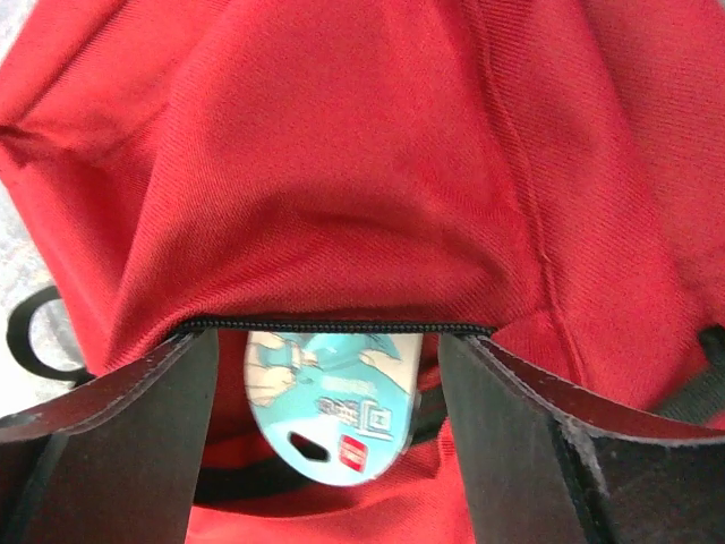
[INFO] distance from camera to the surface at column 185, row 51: 20.6 cm.
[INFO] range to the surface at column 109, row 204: 22.6 cm.
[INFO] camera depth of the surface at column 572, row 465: 6.7 cm.
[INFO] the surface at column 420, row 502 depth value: 19.6 cm.
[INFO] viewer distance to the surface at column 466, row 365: 11.7 cm.
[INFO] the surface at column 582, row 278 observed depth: 15.0 cm.
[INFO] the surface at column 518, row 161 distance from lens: 15.1 cm.
